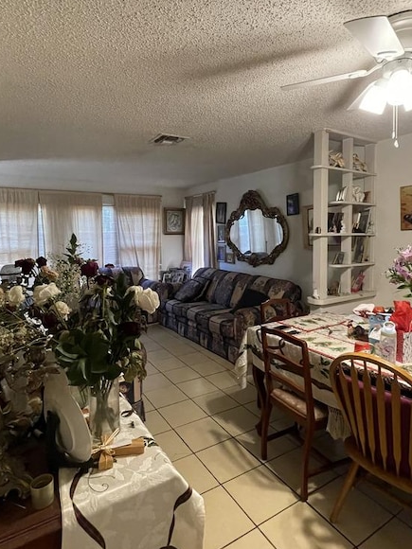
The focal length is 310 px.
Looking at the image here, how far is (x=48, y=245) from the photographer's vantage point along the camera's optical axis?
502 cm

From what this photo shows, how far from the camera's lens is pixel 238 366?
2.38 meters

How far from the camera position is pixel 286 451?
219cm

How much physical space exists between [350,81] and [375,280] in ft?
7.08

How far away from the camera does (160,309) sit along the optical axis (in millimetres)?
5273

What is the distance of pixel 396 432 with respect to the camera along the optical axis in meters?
1.32

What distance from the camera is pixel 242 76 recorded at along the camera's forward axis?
175cm

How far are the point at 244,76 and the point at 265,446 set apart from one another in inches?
89.9

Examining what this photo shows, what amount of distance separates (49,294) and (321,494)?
1.87 meters

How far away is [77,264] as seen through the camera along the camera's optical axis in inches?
39.7

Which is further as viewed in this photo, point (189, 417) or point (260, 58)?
point (189, 417)

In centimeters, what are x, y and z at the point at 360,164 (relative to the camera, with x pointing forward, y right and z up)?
(312, 157, 113)

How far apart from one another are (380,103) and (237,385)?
2.57 meters

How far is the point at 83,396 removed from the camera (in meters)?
0.99

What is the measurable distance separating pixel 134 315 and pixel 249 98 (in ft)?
5.86

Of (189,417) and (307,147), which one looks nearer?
(189,417)

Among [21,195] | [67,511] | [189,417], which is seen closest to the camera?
[67,511]

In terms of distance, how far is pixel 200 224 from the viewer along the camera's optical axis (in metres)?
5.81

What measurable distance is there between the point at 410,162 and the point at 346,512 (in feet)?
9.52

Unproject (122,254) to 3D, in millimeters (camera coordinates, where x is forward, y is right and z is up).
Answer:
(5592, -1481, 389)

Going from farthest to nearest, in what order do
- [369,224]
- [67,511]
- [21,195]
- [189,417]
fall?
[21,195], [369,224], [189,417], [67,511]

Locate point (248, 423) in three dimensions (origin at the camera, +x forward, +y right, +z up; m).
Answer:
(2.52, 0.33, -1.15)

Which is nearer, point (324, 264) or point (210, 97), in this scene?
point (210, 97)
